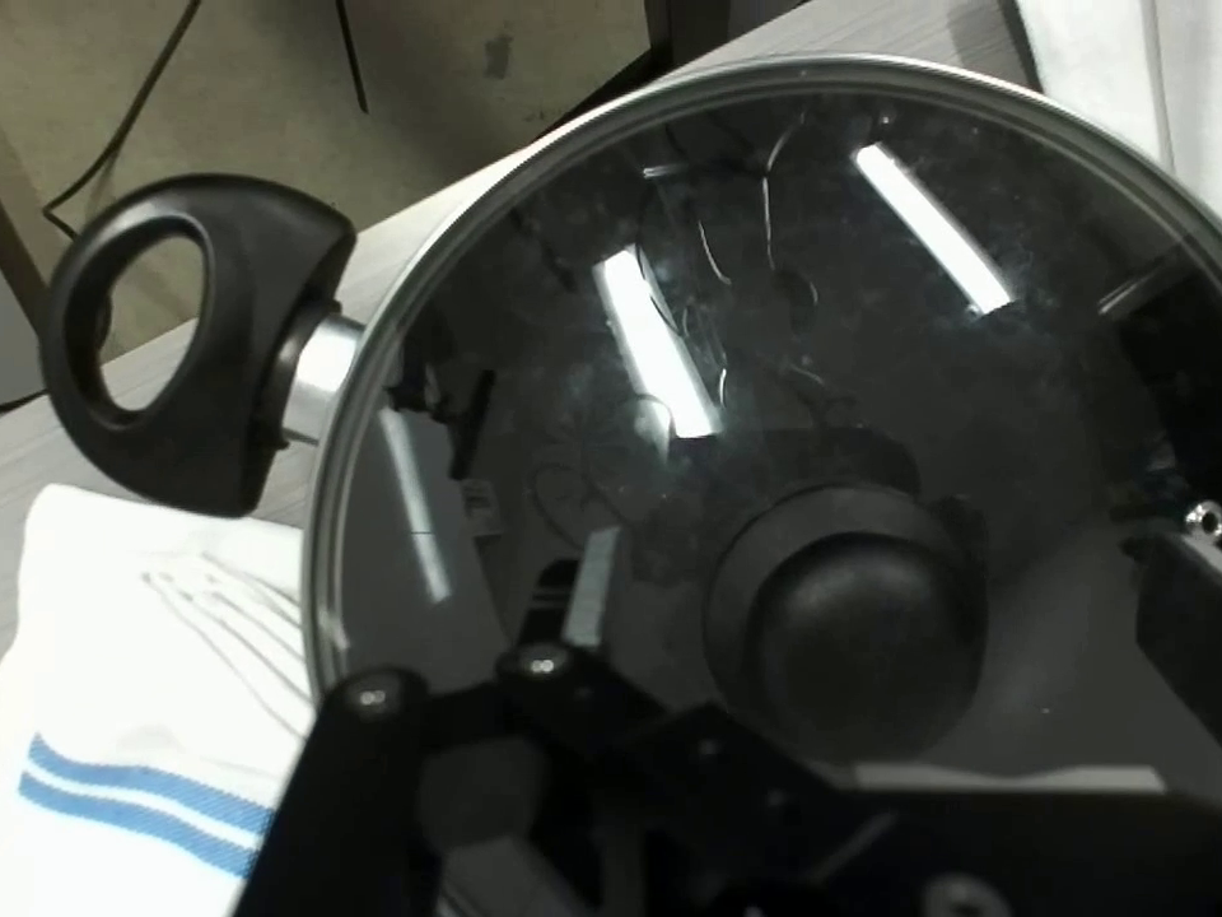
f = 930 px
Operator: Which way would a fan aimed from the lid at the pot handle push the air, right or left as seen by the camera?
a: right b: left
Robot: b: left
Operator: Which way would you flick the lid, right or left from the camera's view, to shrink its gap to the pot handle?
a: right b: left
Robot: b: left
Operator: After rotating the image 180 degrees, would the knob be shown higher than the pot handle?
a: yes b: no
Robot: a: yes
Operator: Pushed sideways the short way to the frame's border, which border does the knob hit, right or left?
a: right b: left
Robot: a: right
